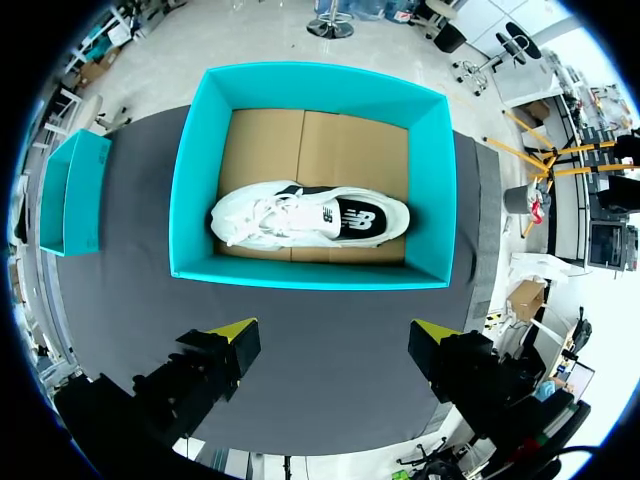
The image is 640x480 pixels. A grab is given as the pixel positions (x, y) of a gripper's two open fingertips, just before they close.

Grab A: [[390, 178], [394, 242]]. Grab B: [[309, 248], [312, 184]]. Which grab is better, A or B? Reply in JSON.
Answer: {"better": "B", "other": "off_balance"}

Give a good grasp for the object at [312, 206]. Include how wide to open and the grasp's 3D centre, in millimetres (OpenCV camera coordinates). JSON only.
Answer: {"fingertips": [[309, 185], [318, 248]], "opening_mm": 90, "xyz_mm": [-31, -40, 288]}

